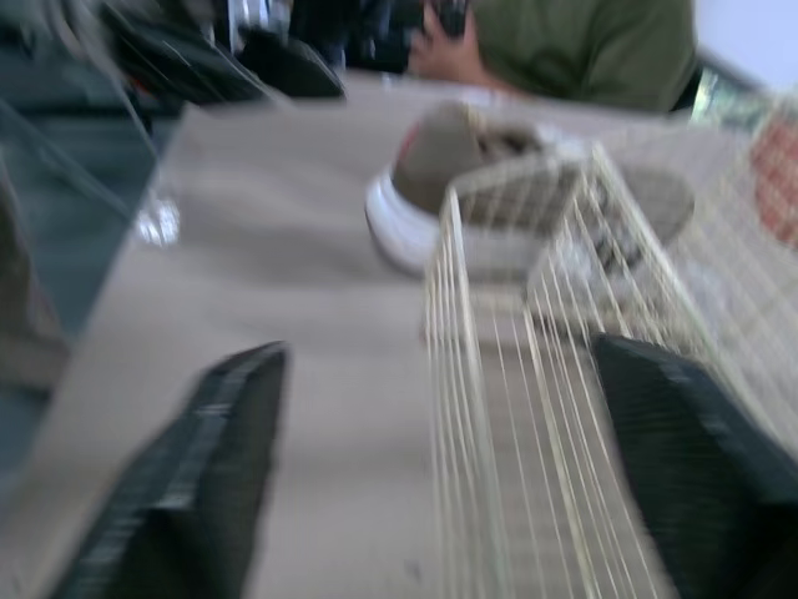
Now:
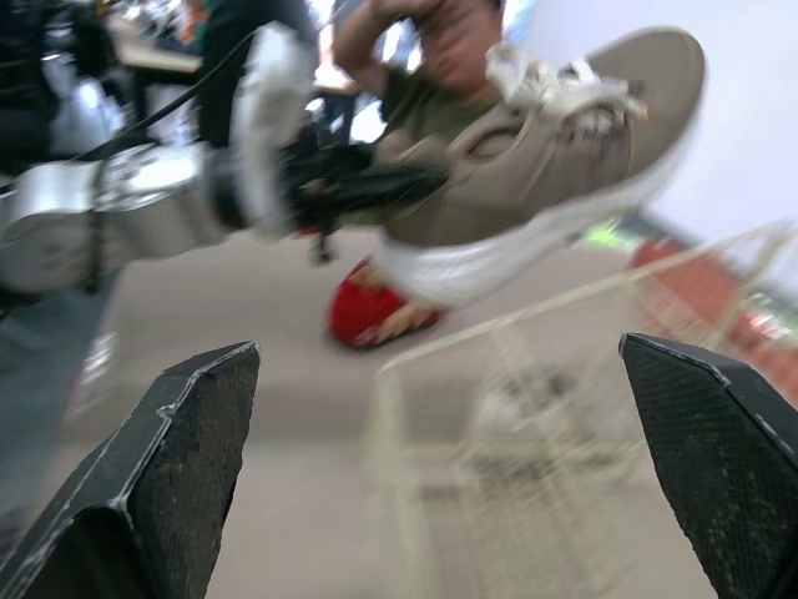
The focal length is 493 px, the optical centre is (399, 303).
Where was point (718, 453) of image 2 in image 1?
on the gripper
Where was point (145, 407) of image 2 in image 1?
on the gripper
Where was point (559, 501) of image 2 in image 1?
hidden
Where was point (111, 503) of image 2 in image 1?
on the gripper
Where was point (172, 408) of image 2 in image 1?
on the gripper
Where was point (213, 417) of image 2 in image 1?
on the gripper
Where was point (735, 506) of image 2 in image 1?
on the gripper
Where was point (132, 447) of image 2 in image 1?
on the gripper
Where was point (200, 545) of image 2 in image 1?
on the gripper
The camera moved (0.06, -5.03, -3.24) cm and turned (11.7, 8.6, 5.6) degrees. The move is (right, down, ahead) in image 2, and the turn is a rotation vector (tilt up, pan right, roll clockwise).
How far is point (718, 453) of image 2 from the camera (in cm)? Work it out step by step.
Same point in image 1: it moves with the camera, so can't triangulate
Estimated depth ≈ 7.1 cm
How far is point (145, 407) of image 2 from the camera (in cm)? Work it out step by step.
Same point in image 1: it moves with the camera, so can't triangulate
Estimated depth ≈ 6.9 cm
